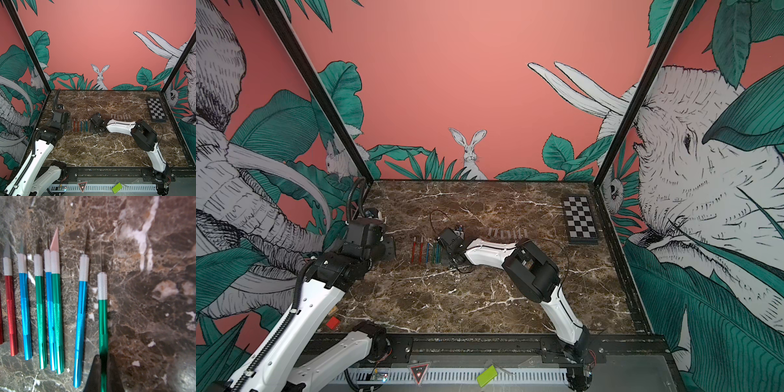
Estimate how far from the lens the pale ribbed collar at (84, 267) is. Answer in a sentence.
The pale ribbed collar at (84, 267) appears at a camera distance of 9.7 centimetres.
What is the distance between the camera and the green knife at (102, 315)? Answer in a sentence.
From the viewpoint of this photo, the green knife at (102, 315) is 9.3 centimetres away.
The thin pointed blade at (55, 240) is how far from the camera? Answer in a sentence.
The range from the camera to the thin pointed blade at (55, 240) is 11.3 centimetres.
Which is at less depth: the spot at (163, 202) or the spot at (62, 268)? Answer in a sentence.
The nearer to the camera, of the spot at (163, 202) and the spot at (62, 268), is the spot at (163, 202).
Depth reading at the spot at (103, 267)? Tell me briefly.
The spot at (103, 267) sits 9.7 centimetres from the camera.
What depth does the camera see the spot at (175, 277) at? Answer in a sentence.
Along the camera's viewing axis, the spot at (175, 277) is 7.6 centimetres out.
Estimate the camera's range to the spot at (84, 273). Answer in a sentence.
From the lens, the spot at (84, 273) is about 9.8 centimetres away.
